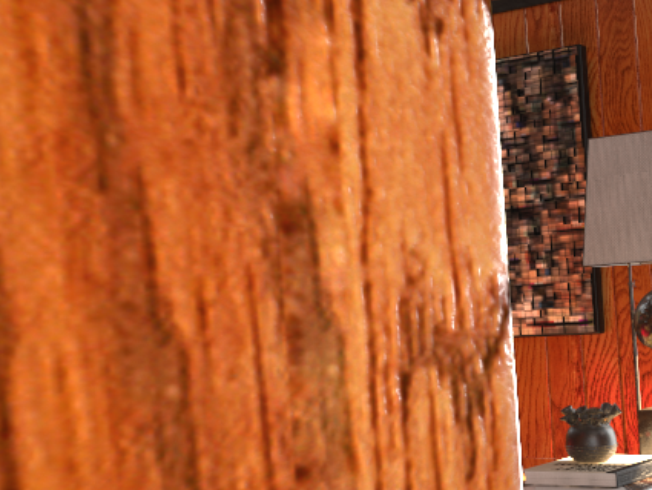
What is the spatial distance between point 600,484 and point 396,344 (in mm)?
2384

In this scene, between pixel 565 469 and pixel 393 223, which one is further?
pixel 565 469

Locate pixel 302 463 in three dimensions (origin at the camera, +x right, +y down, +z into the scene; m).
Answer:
(0.00, 0.03, 0.21)

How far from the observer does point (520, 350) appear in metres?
4.29

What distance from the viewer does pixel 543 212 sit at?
4169mm

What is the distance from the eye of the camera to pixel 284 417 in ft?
0.67

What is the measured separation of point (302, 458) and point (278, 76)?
0.19ft

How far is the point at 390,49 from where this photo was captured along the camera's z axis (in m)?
0.24

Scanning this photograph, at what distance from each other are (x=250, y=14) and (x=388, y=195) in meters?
0.04

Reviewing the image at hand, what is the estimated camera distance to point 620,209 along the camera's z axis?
2888mm

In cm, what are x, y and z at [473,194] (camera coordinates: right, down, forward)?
(3, -1, 26)

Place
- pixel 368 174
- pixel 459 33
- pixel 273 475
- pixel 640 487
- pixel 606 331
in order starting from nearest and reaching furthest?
1. pixel 273 475
2. pixel 368 174
3. pixel 459 33
4. pixel 640 487
5. pixel 606 331

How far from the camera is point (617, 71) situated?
4.10 m

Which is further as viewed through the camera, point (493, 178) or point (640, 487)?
point (640, 487)

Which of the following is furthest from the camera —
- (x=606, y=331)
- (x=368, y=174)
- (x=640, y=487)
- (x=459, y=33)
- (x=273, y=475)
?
(x=606, y=331)

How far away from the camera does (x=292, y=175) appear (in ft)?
0.69

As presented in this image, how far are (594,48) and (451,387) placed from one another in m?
4.03

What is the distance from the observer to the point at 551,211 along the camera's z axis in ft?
13.7

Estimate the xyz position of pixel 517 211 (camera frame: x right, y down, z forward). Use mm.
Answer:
(595, -104, 4234)

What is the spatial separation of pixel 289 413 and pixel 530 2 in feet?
13.7

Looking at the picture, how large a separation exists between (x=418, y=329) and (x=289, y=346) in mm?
38

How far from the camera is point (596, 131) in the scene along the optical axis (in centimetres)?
414
